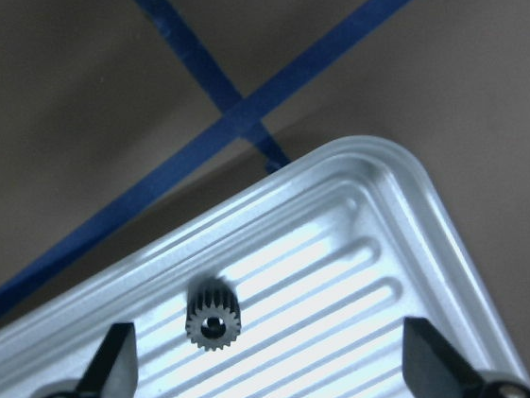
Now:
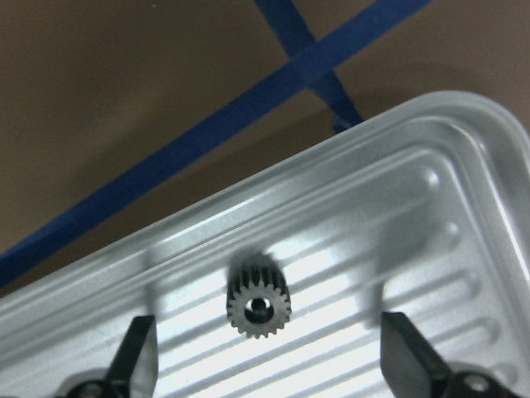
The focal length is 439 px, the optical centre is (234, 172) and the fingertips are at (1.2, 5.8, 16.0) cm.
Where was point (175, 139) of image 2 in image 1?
[130, 187]
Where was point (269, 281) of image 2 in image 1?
[220, 302]
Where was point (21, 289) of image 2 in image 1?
[7, 327]
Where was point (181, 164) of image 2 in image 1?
[137, 209]
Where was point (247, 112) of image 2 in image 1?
[191, 160]
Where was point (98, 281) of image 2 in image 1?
[75, 312]
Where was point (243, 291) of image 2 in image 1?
[197, 312]
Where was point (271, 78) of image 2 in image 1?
[208, 131]
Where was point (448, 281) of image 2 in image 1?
[375, 287]
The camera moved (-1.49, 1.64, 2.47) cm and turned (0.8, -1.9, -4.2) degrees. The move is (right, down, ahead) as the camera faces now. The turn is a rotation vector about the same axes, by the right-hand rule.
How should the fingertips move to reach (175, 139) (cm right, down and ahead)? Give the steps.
Match in image 1: (130, 187)
Lens distortion: small
Corrected for the turn = (130, 187) rotated by (-0.8, 1.9, 4.2) degrees = (144, 186)
Disparity in y = 186 - 139 = 47 px
Pixels from centre = 186 - 172 = 14 px
Depth = (focal length * move down - pixels from centre * move ahead) / disparity = (439 * 1.64 - 14 * 2.47) / 47 = (719.96 - 34.58) / 47 = 685.38 / 47 = 14.6 cm
Right of the camera = (x - centre x) * depth / focal length = (175 - 234) * 14.6 / 439 = -2.0 cm
Down from the camera = (y - centre y) * depth / focal length = (139 - 172) * 14.6 / 439 = -1.1 cm
Offset = (right, down, depth) - fingertips = (-2.0, -1.1, 14.6) - (1.2, 5.8, 16.0) = (-3.2, -6.9, -1.4) cm
Between the fingers? no
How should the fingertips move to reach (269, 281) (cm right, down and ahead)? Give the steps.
Match in image 1: (220, 302)
Lens distortion: small
Corrected for the turn = (220, 302) rotated by (-0.8, 1.9, 4.2) degrees = (225, 308)
Disparity in x = 225 - 269 = -44 px
Pixels from centre = 225 - 234 = -9 px
Depth = (focal length * move right - pixels from centre * move ahead) / disparity = (439 * (-1.49) - (-9) * 2.47) / (-44) = (-654.11 - (-22.23)) / (-44) = -631.88 / (-44) = 14.4 cm
Right of the camera = (x - centre x) * depth / focal length = (269 - 234) * 14.4 / 439 = 1.1 cm
Down from the camera = (y - centre y) * depth / focal length = (281 - 172) * 14.4 / 439 = 3.6 cm
Offset = (right, down, depth) - fingertips = (1.1, 3.6, 14.4) - (1.2, 5.8, 16.0) = (-0.1, -2.2, -1.6) cm
Between the fingers? no
